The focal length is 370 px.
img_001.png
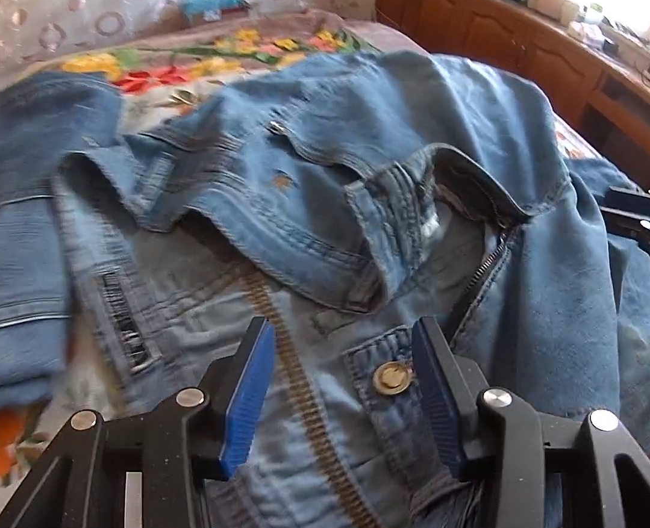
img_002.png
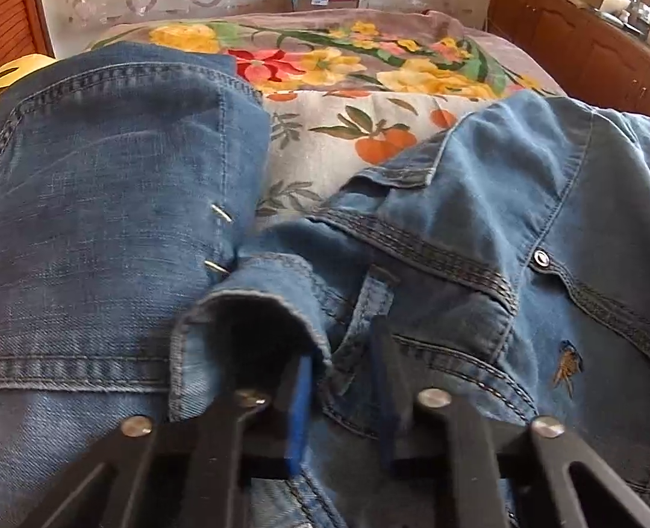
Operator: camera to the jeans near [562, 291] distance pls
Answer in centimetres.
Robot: Around 13.6 centimeters
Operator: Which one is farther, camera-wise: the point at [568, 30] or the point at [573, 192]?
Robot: The point at [568, 30]
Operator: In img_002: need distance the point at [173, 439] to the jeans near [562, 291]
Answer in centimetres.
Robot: Around 15.1 centimeters
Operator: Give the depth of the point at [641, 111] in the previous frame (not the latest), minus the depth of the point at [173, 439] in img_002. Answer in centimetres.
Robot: 72.9 centimeters
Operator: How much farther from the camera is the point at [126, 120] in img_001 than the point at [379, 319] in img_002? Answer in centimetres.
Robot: 14.7 centimeters
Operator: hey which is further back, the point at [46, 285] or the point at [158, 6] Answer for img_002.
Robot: The point at [158, 6]
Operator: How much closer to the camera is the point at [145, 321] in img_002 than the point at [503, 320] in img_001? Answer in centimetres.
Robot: 8.4 centimeters
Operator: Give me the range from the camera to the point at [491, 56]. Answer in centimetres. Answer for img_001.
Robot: Around 127.9 centimeters
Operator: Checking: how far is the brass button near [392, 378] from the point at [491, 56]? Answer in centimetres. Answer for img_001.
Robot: Around 159.4 centimeters
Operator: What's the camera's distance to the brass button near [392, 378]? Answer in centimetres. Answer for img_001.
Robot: Around 16.4 centimeters
